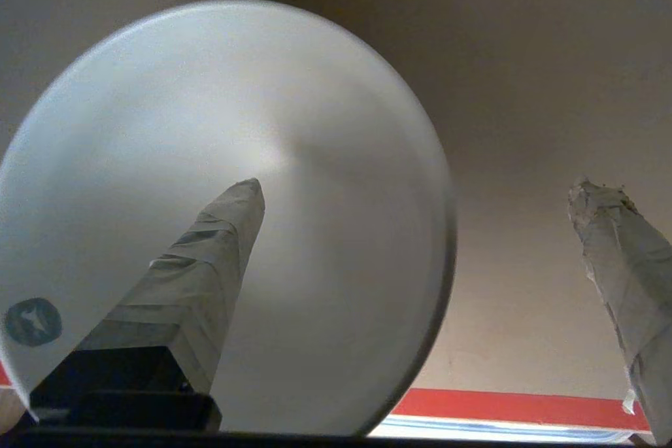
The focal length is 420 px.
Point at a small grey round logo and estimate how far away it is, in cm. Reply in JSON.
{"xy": [32, 318], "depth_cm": 10.8}
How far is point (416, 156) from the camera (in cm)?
11.7
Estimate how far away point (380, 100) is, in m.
0.121
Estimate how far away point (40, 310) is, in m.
0.110
